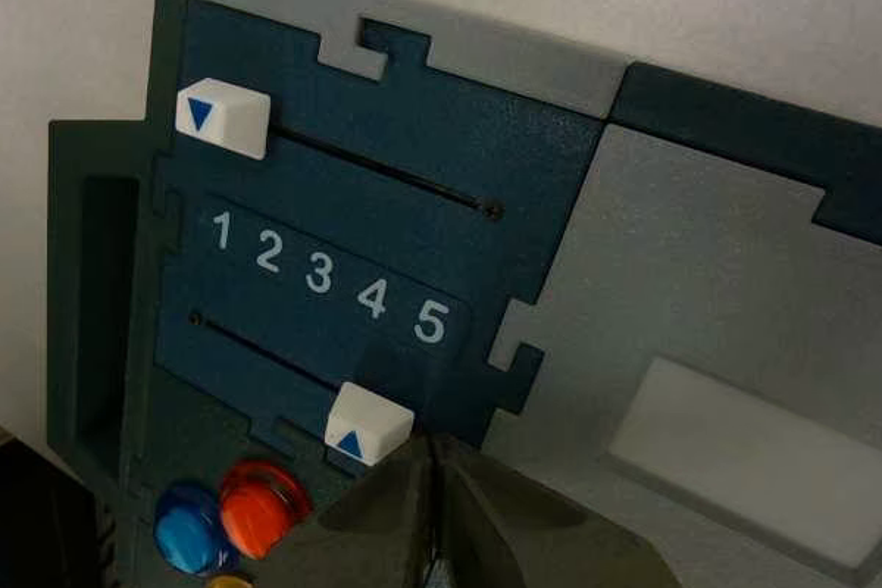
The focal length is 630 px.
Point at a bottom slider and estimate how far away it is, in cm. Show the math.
Pixel: (371, 424)
Endpoints: (352, 459), (382, 395)
Apparent size = √((382 − 352)² + (459 − 395)²) = 71 px
True size ≈ 1.6 cm
Depth = focal length × true size ÷ apparent size = 630 × 1.6 ÷ 71 = 14.2 cm
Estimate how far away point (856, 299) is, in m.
0.101
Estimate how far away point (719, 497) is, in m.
0.122
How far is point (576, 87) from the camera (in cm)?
11.1
